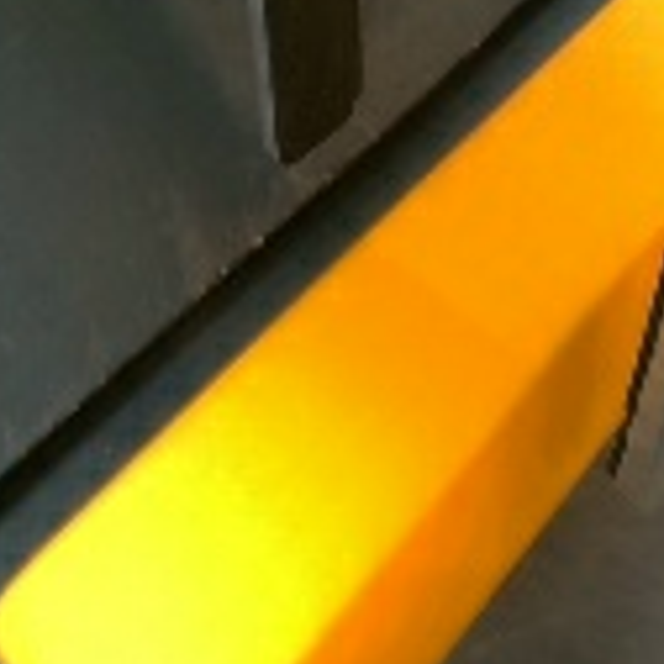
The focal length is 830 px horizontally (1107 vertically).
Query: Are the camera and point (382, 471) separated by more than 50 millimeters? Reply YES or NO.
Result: YES
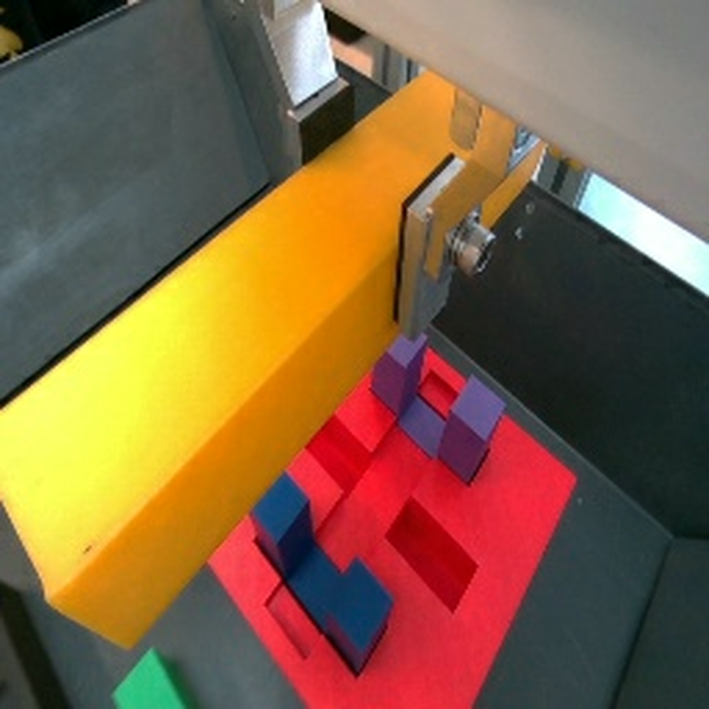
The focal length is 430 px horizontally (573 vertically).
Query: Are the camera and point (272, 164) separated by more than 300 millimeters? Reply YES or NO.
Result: YES
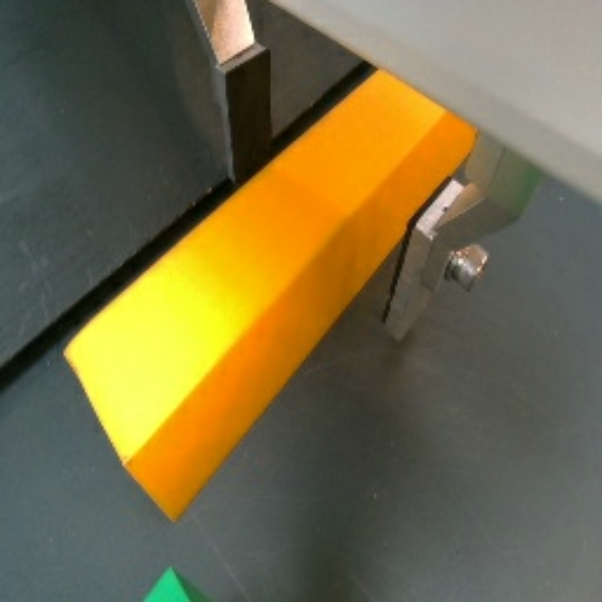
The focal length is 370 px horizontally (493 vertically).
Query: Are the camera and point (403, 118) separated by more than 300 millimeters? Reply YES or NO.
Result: NO
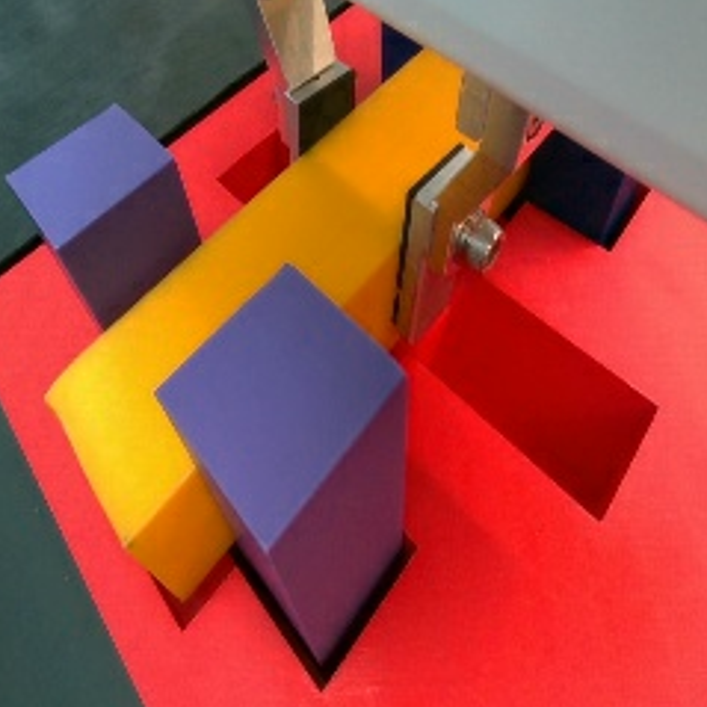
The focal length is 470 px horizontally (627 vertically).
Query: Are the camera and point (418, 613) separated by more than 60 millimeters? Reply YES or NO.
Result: YES
